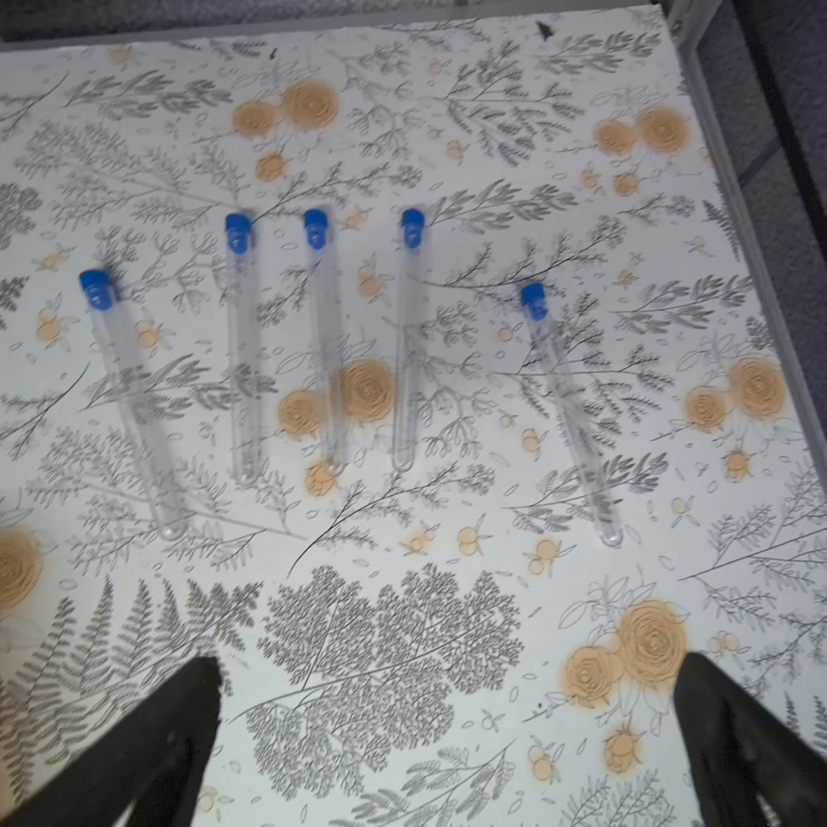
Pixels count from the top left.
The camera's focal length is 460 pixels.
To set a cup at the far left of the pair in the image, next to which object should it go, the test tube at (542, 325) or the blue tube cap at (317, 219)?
the blue tube cap

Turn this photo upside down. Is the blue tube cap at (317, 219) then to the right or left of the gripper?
right

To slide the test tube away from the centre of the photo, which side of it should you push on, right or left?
left

